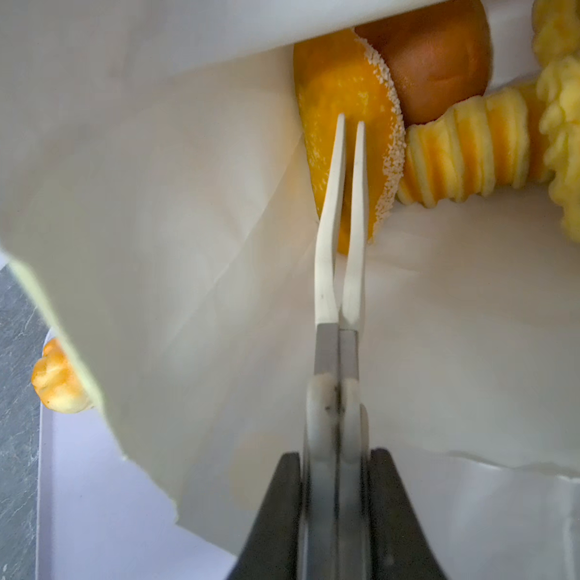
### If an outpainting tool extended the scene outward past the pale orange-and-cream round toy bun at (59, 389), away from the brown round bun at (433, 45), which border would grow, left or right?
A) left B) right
A)

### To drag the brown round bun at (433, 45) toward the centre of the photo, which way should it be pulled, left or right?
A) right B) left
B)

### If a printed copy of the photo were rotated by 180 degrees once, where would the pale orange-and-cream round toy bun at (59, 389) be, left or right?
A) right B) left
A)

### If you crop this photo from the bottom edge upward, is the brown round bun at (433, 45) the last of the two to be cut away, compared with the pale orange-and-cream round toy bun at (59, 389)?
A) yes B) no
A)

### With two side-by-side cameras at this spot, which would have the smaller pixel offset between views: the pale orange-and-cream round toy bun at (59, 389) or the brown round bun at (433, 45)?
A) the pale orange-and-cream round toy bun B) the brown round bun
A)

